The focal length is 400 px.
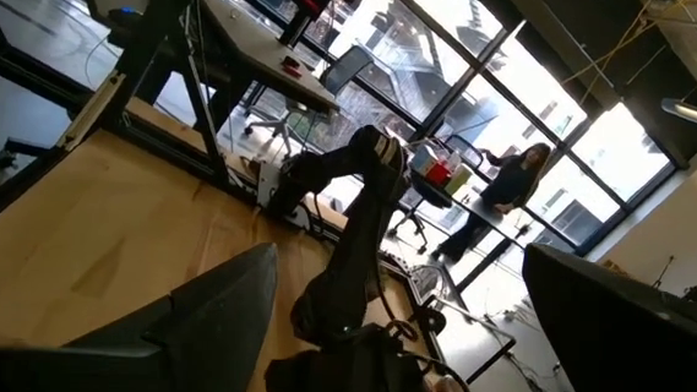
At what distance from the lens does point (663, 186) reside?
4395 mm

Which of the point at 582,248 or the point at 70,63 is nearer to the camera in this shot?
the point at 70,63

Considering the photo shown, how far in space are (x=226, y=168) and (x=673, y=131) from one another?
512.1 centimetres

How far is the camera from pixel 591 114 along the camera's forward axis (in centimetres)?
414.3

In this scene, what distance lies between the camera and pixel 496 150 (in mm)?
4336

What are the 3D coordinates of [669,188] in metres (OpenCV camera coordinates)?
(3.668, -0.090, 4.299)

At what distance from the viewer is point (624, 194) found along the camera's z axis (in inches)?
179.96

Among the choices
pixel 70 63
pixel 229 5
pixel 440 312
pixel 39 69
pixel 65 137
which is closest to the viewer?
pixel 65 137

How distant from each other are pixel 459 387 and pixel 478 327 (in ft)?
9.621

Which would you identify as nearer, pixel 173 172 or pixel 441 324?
pixel 173 172

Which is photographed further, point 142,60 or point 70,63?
point 70,63

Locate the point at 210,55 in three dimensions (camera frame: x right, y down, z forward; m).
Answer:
(-0.409, -0.417, 1.191)

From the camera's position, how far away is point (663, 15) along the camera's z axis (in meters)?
3.498

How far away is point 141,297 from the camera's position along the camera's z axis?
1.648ft

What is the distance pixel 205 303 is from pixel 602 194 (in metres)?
5.468

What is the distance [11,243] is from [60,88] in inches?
14.40

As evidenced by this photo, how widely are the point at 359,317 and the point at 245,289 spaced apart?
389 mm

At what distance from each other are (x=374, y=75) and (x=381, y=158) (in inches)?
139.90

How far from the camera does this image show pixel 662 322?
0.202 ft

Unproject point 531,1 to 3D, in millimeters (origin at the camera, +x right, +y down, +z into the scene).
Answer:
(1677, -1784, 3509)

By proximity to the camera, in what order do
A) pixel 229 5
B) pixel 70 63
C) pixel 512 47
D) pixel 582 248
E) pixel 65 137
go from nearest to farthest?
pixel 65 137 < pixel 229 5 < pixel 70 63 < pixel 512 47 < pixel 582 248

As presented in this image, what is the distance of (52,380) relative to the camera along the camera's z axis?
4.0 centimetres

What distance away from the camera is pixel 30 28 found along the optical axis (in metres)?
2.437
